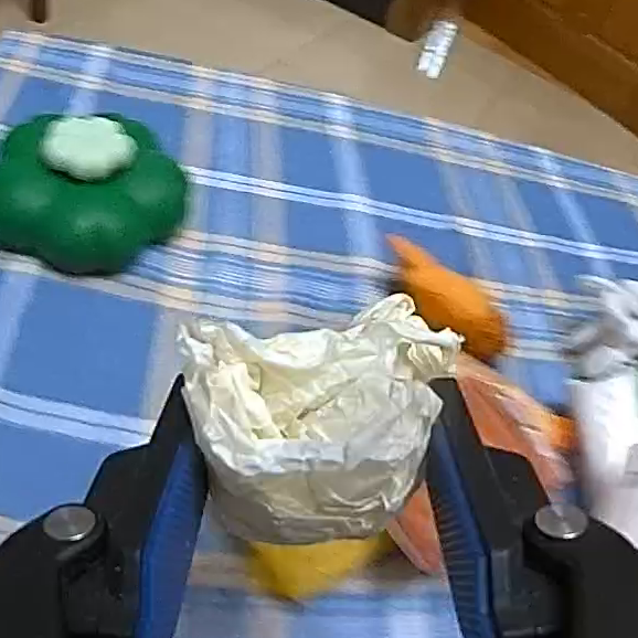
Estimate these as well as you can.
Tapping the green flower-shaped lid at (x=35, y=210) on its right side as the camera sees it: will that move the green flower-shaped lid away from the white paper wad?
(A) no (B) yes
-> (B)
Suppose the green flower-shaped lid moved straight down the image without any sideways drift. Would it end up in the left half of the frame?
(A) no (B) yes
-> (B)
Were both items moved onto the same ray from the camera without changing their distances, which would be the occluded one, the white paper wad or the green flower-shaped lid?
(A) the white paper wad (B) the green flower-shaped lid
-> (B)
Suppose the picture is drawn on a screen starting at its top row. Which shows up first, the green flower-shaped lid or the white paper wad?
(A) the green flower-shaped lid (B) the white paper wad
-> (A)
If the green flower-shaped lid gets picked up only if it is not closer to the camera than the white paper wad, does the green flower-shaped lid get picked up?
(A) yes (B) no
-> (A)
